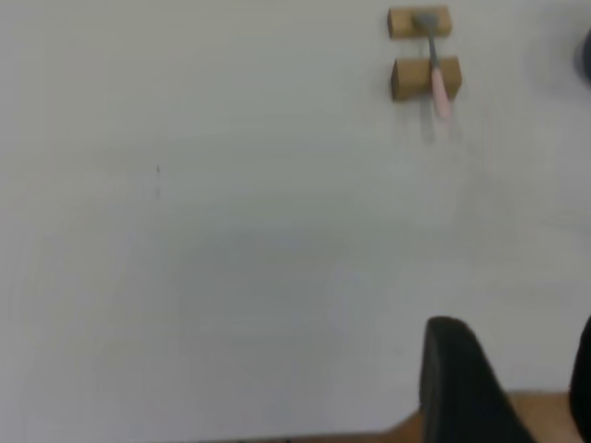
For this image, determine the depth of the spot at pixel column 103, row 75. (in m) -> 0.608 meters
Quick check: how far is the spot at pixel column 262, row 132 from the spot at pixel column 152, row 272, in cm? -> 17.4 centimeters
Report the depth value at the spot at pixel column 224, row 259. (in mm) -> 520 millimeters
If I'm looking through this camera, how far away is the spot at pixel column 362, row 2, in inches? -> 25.7 inches
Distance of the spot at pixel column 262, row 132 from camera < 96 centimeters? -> yes
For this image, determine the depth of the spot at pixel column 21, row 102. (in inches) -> 23.3 inches
